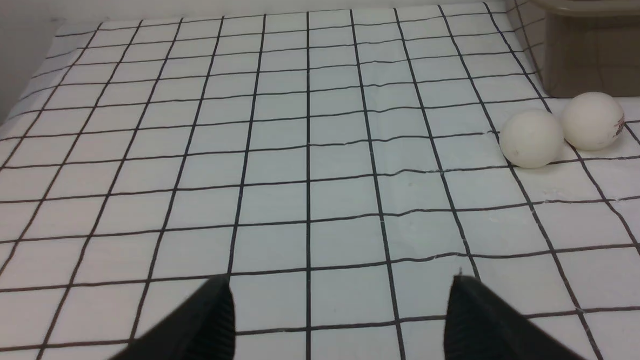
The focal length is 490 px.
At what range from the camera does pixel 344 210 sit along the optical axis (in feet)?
1.009

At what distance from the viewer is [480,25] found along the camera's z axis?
479mm

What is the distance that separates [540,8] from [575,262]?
16.7cm

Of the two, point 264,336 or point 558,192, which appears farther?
point 558,192

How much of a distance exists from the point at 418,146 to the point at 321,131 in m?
0.073

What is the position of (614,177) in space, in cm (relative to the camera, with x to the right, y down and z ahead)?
(19.1, -0.2, 31.6)

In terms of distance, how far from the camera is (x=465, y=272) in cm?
26.7

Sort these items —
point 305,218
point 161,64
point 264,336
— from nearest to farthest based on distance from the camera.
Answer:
point 264,336 → point 305,218 → point 161,64

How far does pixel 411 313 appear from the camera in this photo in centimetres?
25.0

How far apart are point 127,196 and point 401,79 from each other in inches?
9.40

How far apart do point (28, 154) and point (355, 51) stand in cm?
28.3

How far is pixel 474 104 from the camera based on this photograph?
1.261 feet

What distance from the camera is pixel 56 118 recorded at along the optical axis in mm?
397

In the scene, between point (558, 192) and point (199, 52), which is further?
point (199, 52)

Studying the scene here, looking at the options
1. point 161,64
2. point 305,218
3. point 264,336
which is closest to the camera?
point 264,336

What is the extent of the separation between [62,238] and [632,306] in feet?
1.053

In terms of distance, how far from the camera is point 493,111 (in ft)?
1.234

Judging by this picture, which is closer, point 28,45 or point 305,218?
point 305,218

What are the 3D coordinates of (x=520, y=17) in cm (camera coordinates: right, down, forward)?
(17.4, -14.1, 42.5)

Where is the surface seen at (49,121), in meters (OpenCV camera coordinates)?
(-0.214, -0.046, 0.394)

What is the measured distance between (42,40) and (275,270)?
42.8cm

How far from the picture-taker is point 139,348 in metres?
0.082

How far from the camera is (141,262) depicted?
0.929 feet
